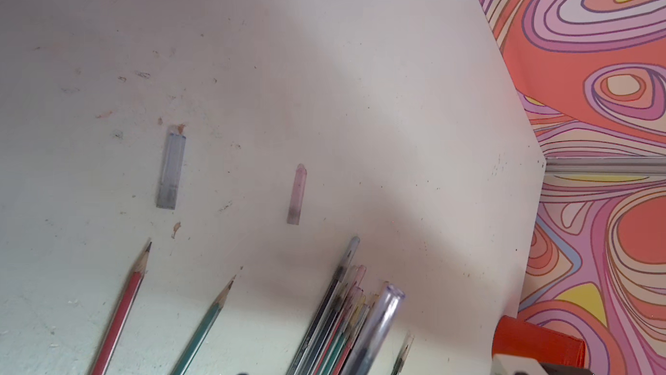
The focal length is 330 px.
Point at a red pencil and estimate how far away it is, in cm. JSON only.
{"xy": [104, 358], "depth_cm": 19.5}
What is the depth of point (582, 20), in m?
0.55
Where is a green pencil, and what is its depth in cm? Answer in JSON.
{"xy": [183, 362], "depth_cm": 22.9}
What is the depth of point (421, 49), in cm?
41.7
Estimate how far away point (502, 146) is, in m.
0.64
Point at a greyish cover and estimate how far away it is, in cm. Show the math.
Pixel: (171, 166)
Opposite edges: (165, 208), (178, 125)
Size in the image = √((178 − 165)² + (208 − 125)²) = 84 px
Actual size ≈ 5.3 cm
Depth = focal length × actual size ÷ size in the image = 330 × 5.3 ÷ 84 = 20.8 cm
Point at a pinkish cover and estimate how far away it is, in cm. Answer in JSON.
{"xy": [297, 195], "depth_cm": 29.2}
